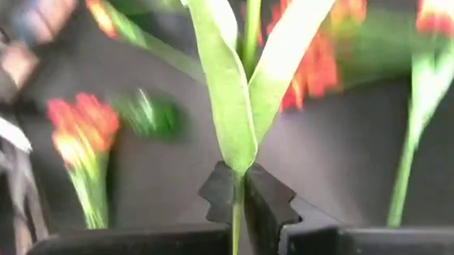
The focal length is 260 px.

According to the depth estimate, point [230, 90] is 3.8 in from the camera.
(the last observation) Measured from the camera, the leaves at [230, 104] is 3.8 in away.
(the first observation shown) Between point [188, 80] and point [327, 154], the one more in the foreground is point [327, 154].
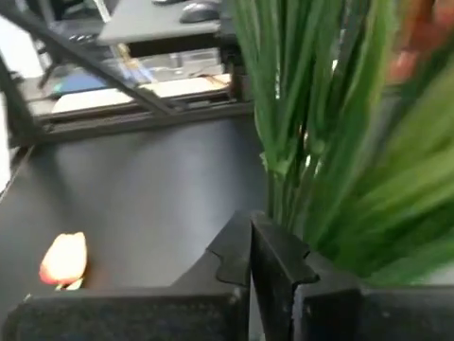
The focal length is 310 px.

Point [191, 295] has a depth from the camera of 1.3 in.
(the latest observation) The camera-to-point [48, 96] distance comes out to 102.8 in.
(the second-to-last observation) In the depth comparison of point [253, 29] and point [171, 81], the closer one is point [253, 29].
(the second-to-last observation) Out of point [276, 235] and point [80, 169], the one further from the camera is point [80, 169].
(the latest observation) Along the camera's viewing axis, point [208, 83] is 23.7 in out.
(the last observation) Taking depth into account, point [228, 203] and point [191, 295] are 12.6 in apart.
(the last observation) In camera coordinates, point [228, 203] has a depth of 13.9 in.
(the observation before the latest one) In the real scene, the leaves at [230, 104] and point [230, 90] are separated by 0.2 in, point to point.
